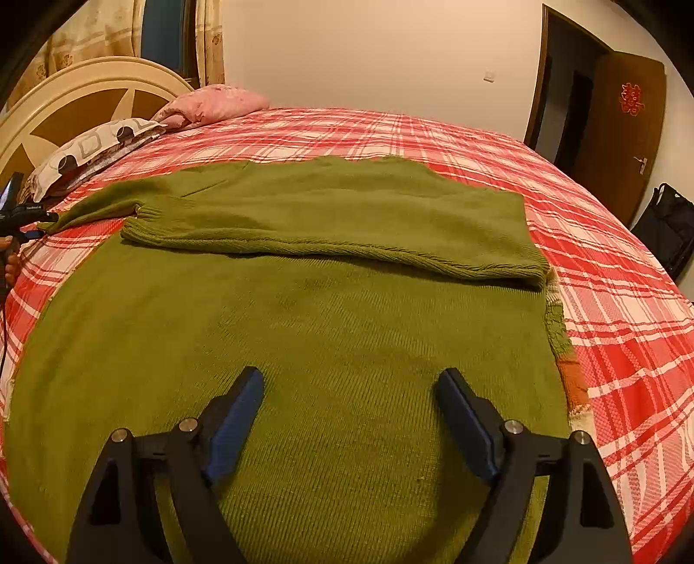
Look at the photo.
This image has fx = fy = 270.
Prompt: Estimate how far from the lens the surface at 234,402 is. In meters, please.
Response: 0.083 m.

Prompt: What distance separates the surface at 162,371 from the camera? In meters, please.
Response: 0.109 m.

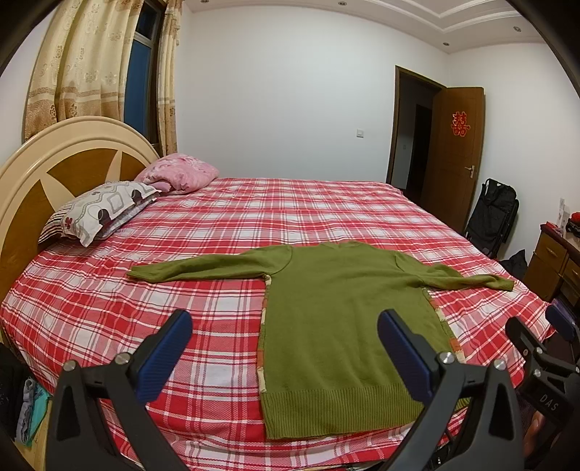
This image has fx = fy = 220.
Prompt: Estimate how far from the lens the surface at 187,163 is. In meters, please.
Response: 1.362 m.

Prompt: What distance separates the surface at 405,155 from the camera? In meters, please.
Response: 3.693 m.

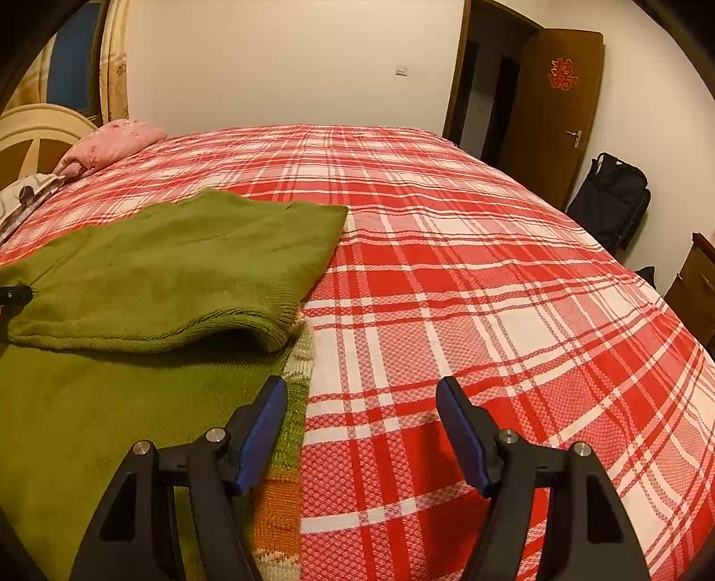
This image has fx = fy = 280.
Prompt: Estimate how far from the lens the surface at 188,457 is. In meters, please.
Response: 0.059 m.

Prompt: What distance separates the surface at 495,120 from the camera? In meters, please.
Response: 2.864 m.

